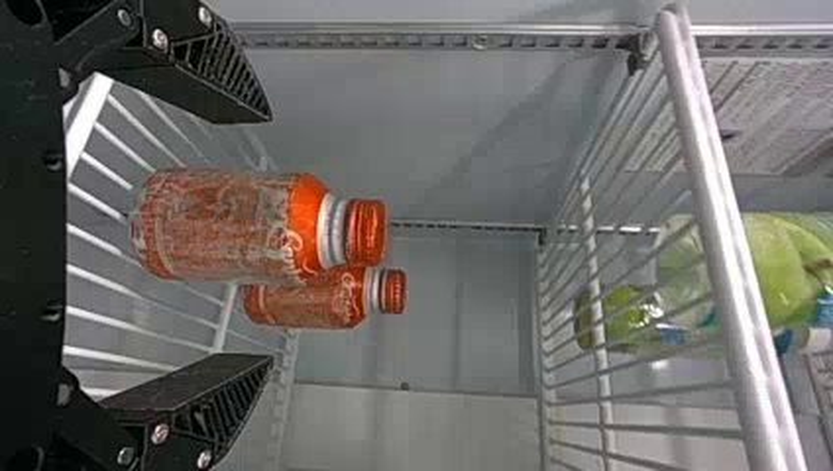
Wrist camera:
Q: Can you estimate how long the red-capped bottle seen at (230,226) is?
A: 136 mm.
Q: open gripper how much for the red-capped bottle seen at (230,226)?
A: 58 mm.
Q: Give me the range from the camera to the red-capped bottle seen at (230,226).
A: 221 mm.
